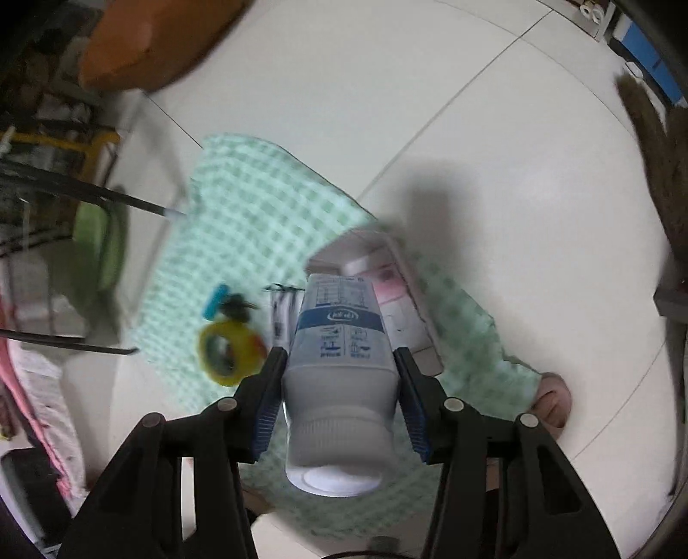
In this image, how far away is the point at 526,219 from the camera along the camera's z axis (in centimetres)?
28.4

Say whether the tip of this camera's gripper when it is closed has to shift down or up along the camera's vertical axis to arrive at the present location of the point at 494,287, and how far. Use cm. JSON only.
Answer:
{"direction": "up", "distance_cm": 3.9}

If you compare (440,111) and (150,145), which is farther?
(150,145)

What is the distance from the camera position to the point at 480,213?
0.998ft

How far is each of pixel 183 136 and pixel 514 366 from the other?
77.9 centimetres

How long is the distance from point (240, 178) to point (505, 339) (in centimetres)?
48.0

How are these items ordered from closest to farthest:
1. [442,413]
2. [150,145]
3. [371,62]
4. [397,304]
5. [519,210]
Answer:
[442,413] < [397,304] < [519,210] < [371,62] < [150,145]

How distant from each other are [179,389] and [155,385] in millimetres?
145

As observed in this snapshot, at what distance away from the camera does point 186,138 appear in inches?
18.36

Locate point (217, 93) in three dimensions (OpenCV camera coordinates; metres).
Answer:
(-0.272, -0.442, 0.430)

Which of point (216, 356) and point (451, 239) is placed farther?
point (216, 356)

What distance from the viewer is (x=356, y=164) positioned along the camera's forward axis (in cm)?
34.9

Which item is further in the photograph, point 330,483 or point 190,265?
point 190,265

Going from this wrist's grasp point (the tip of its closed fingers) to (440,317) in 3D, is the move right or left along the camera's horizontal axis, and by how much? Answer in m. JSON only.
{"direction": "right", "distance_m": 0.134}

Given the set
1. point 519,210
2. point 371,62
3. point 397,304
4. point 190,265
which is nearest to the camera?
point 397,304

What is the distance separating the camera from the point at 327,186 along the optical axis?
0.353m

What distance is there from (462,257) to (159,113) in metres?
0.852

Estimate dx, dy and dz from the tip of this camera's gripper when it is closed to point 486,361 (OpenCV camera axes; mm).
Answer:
(196, 60, 173)

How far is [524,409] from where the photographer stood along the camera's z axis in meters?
0.271

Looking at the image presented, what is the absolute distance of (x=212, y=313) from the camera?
0.436 metres

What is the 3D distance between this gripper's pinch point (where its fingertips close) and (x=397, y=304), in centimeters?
13.2

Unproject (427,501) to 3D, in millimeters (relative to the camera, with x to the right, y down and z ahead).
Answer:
(163, 387, 344)

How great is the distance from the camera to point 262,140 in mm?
390

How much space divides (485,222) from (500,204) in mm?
36

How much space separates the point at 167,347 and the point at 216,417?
0.572 metres

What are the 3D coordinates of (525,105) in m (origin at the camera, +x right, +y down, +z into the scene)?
(0.292, -0.285, 0.256)

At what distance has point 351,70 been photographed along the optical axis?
33.5cm
